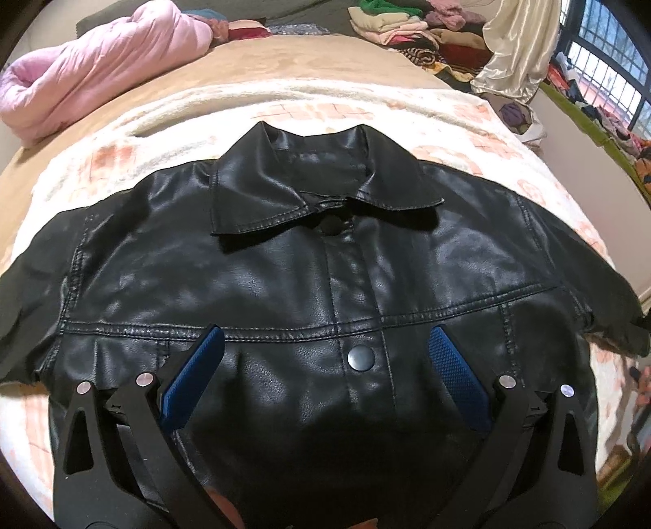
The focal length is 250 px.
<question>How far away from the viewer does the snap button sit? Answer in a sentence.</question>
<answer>The snap button is at a depth of 14 cm.</answer>
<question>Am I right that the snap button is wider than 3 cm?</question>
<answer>No</answer>
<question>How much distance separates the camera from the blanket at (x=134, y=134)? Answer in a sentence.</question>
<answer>The blanket is at a depth of 25 cm.</answer>
